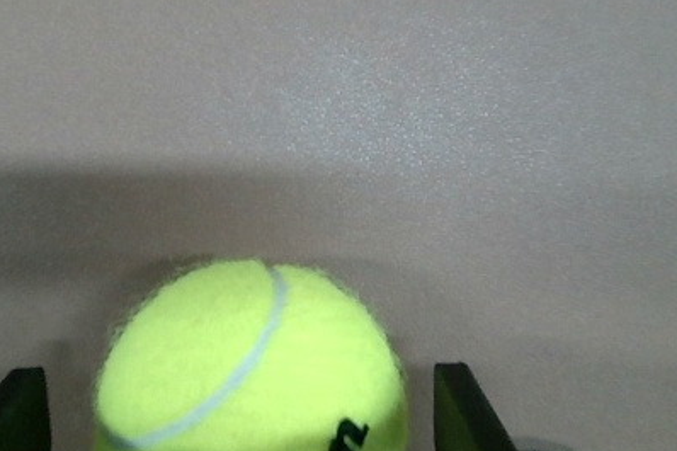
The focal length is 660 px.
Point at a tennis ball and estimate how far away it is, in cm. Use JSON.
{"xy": [250, 407], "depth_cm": 12.3}
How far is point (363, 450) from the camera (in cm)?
12.8
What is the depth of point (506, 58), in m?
0.18
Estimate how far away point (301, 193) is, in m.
0.18
